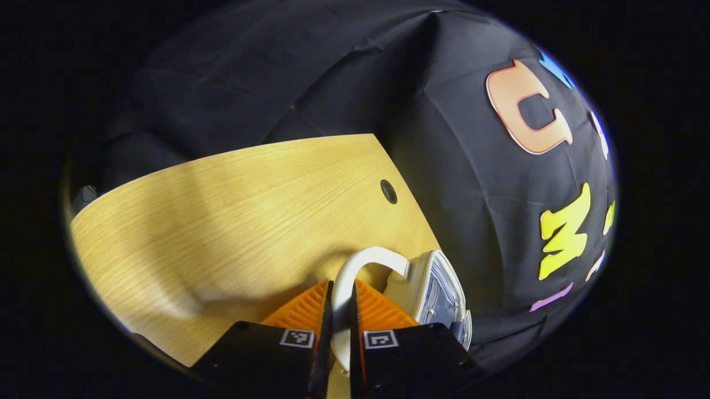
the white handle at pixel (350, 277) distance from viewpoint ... 0.117 metres
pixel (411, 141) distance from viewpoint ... 0.372 metres
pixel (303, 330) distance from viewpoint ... 0.061 metres
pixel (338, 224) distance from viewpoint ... 0.176 metres
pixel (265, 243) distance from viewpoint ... 0.108 metres
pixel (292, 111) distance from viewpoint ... 0.401 metres
